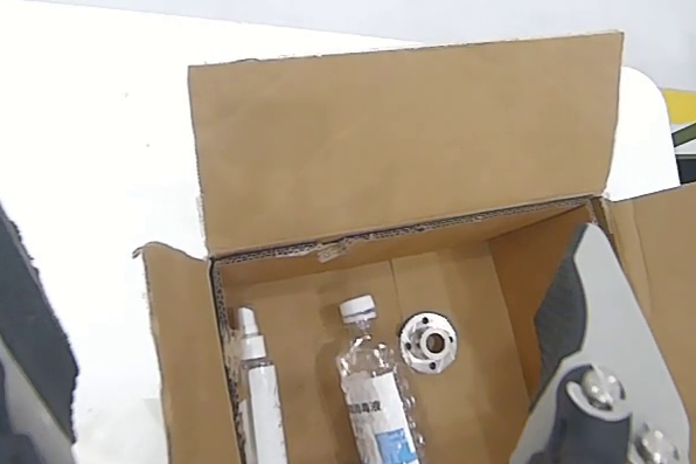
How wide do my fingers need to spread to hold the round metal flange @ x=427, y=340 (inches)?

approx. 2.2 in

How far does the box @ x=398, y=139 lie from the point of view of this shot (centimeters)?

approx. 35.9 cm

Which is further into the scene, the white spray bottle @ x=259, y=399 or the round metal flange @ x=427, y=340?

the round metal flange

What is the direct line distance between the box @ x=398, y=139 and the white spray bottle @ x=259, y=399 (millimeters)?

approx. 245 mm

